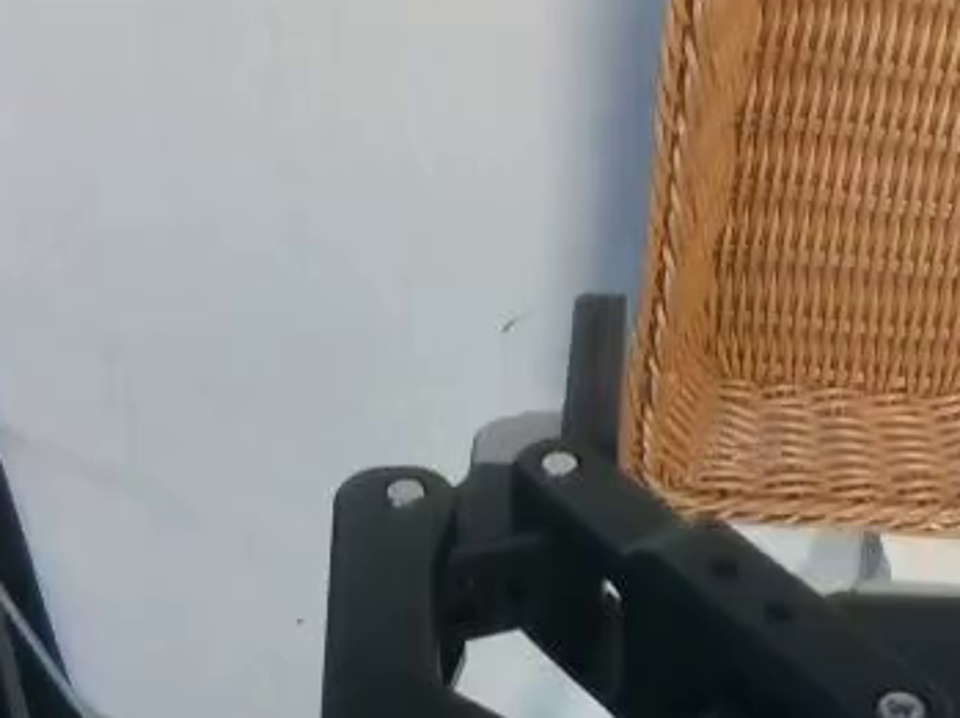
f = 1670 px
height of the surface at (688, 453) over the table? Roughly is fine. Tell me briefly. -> Its height is 5 cm.
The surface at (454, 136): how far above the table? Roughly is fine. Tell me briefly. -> It's 0 cm up.
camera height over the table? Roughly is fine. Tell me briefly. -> The camera is at 53 cm.
